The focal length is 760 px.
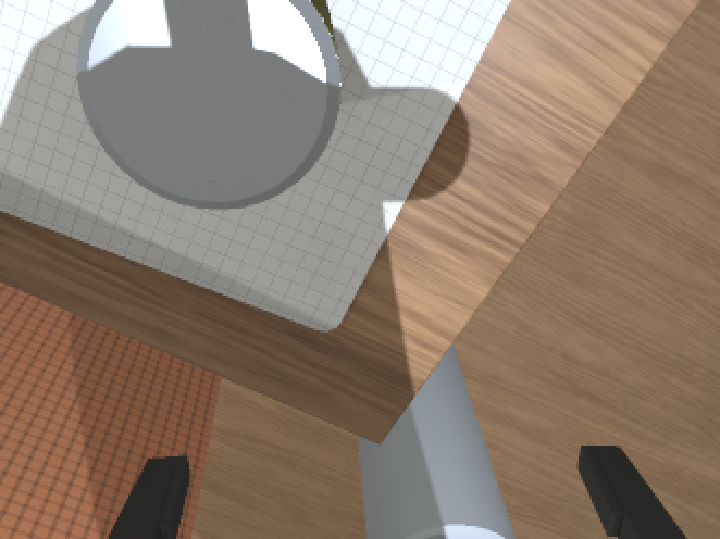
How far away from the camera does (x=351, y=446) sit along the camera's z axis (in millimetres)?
1416

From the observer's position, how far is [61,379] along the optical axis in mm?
856

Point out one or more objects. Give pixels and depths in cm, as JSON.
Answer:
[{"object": "can", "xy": [212, 70], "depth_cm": 21.1}]

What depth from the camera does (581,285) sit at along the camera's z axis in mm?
1295

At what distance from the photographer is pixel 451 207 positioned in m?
0.35

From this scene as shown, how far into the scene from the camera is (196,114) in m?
0.22

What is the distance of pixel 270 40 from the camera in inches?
8.22

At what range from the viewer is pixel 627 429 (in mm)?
1437
